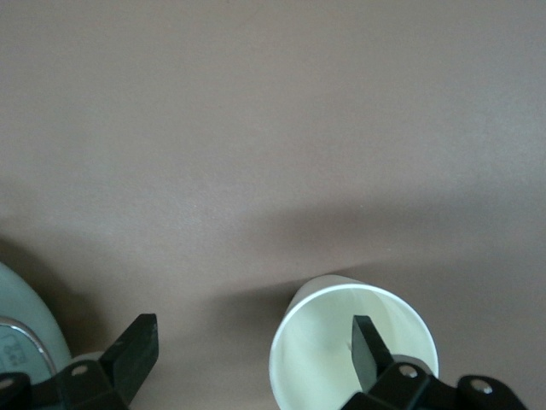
1. In the photo, does the white cup at (311, 371) appear to the left of the hand? Return a boolean.
false
2. How far vertically does the white cup at (311, 371) sit from the gripper's forward line, in the gripper's own frame, in millimeters? Tell me briefly.
46 millimeters down in the wrist view.
3. By how much should the gripper move forward to bring its tips level with the white cup at (311, 371), in millimeters? Tell me briefly.
Roughly 44 millimeters.
